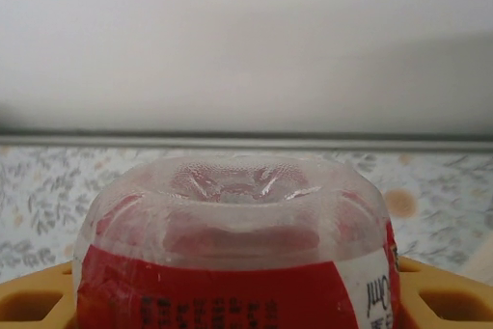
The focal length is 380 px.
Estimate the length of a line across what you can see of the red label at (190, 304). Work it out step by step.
Real span ≈ 5.4 cm
Edge pixels: (78, 304), (397, 304)
Apparent span = 397 - 78 = 319 px
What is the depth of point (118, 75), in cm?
53.7
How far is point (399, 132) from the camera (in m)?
0.575
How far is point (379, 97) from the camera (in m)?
0.517
